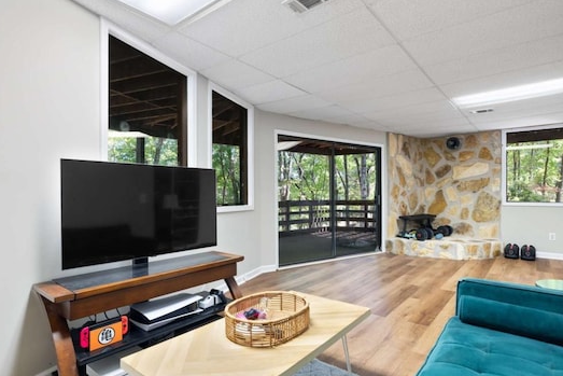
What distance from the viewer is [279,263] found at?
4637 mm

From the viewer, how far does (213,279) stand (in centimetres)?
238

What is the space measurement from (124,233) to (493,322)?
2225 millimetres

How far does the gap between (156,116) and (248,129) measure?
1.52 metres

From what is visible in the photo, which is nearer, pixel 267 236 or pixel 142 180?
pixel 142 180

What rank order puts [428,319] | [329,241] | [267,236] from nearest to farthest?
1. [428,319]
2. [267,236]
3. [329,241]

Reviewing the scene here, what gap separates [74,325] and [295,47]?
8.16 feet

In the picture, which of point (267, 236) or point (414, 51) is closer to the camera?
point (414, 51)

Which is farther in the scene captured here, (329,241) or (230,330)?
(329,241)

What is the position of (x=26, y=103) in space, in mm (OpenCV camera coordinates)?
(-1419, -466, 1755)

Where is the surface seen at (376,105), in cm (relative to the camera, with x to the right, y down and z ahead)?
(123, -107, 412)

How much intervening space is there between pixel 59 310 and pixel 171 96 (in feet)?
6.47

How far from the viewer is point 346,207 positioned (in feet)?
18.1

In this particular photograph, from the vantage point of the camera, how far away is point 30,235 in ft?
5.81

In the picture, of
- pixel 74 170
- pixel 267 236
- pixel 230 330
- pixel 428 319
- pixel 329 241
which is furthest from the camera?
pixel 329 241

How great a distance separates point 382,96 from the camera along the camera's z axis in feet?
12.3

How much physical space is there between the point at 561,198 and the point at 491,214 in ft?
3.36

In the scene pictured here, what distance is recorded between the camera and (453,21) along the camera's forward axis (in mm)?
2102

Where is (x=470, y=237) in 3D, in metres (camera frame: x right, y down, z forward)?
(3.60, 0.94, 6.01)

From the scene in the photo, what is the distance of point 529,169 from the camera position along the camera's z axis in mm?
5594

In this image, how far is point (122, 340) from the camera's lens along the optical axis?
1809 mm

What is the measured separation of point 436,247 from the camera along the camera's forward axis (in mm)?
5469

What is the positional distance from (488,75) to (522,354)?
104 inches
